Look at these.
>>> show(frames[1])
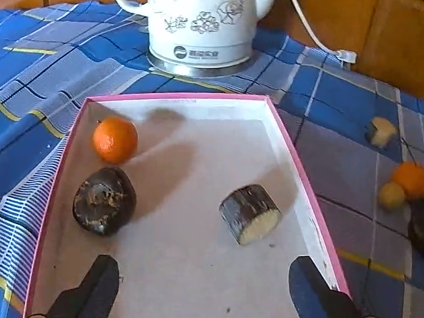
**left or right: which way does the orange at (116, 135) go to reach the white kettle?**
right

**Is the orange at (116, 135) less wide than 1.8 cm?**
no

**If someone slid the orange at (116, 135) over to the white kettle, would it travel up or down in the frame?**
up

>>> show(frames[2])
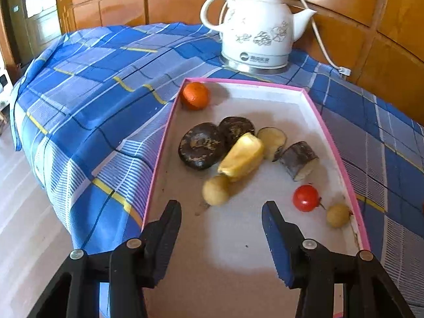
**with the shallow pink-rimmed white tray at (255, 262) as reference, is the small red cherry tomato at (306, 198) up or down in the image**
up

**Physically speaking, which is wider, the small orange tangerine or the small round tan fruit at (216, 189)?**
the small orange tangerine

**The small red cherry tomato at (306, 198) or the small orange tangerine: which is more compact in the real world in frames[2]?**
the small red cherry tomato

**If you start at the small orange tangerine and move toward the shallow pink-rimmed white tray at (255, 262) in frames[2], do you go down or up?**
down

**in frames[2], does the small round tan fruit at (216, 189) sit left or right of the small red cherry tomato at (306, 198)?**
left

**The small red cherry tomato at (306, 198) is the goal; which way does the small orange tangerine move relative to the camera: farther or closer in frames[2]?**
closer

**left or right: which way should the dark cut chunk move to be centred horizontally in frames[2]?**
left

